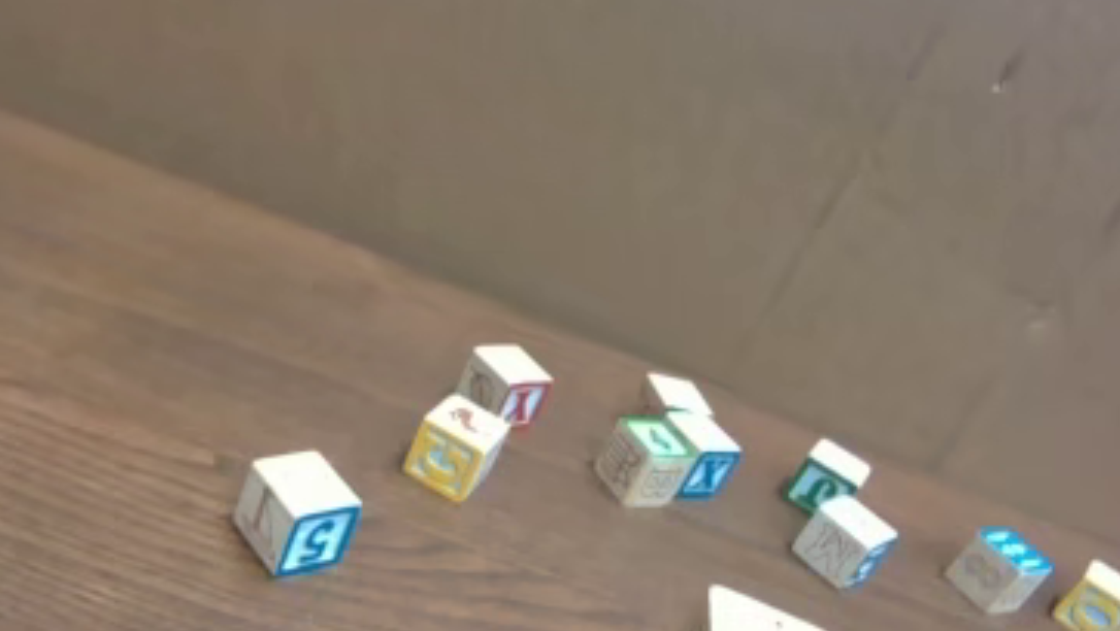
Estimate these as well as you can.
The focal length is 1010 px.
1. When the pale J-printed cube @ (298, 511) is dragged toward the photo's centre, which side of it leads, right or left?
[1] left [2] right
[2] right
2. Would pushing the pale J-printed cube @ (298, 511) away from the pale wooden cube @ (849, 539) send it rightward in this image?
[1] yes [2] no
[2] no
